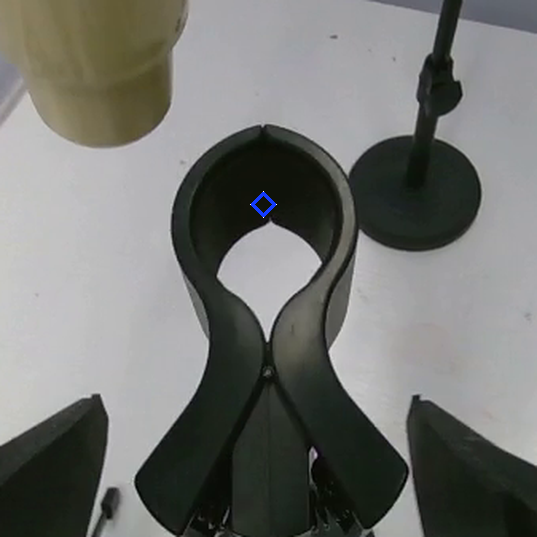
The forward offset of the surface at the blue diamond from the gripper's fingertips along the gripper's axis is 5 cm.
